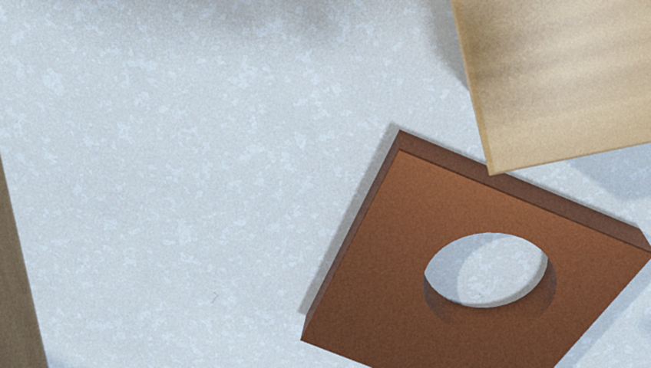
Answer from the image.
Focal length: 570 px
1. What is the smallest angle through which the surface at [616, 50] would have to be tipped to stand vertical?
about 90°
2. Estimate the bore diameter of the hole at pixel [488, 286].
about 44 millimetres
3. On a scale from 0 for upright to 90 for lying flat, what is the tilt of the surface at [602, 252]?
about 90°
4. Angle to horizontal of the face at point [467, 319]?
about 90°
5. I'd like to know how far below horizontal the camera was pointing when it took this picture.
about 60°
